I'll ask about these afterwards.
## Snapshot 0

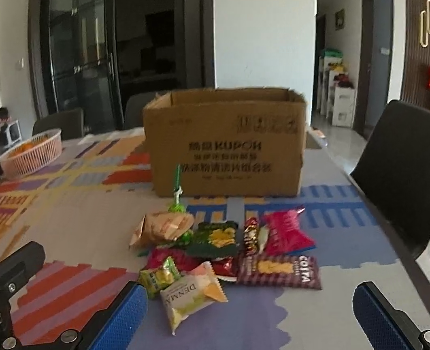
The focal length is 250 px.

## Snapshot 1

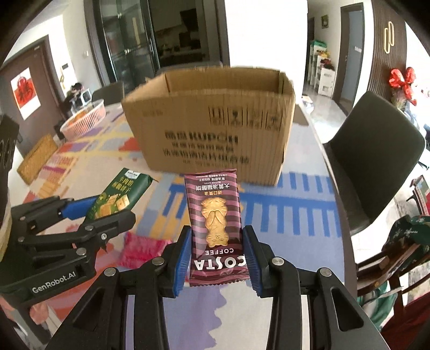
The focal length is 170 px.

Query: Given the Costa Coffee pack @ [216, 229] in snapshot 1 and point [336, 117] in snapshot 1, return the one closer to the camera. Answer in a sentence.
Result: The Costa Coffee pack @ [216, 229] in snapshot 1 and point [336, 117] in snapshot 1 differ in depth, and the closer of them is the Costa Coffee pack @ [216, 229] in snapshot 1.
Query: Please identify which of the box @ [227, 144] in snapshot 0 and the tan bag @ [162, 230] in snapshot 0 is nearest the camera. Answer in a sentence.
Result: In the depth comparison of the box @ [227, 144] in snapshot 0 and the tan bag @ [162, 230] in snapshot 0, the closer one is the tan bag.
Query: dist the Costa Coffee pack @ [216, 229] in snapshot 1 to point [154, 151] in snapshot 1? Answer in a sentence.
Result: The vector from the Costa Coffee pack @ [216, 229] in snapshot 1 to point [154, 151] in snapshot 1 has a length of 192 mm.
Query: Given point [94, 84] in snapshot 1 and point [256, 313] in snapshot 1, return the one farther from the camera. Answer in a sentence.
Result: Of point [94, 84] in snapshot 1 and point [256, 313] in snapshot 1, the one with the larger depth is point [94, 84] in snapshot 1.
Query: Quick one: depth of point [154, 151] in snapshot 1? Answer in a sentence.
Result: By my estimate, point [154, 151] in snapshot 1 is 255 mm from the camera.
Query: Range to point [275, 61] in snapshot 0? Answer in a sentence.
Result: Point [275, 61] in snapshot 0 lies at roughly 1367 mm from the camera.
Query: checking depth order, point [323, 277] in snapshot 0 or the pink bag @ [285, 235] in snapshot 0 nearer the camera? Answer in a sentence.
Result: The nearer to the camera, of point [323, 277] in snapshot 0 and the pink bag @ [285, 235] in snapshot 0, is point [323, 277] in snapshot 0.
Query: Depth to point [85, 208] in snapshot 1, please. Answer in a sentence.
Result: The depth at point [85, 208] in snapshot 1 is 127 mm.
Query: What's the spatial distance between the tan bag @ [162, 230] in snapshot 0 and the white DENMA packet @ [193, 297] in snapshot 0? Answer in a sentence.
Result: The tan bag @ [162, 230] in snapshot 0 and the white DENMA packet @ [193, 297] in snapshot 0 are 95 mm apart.
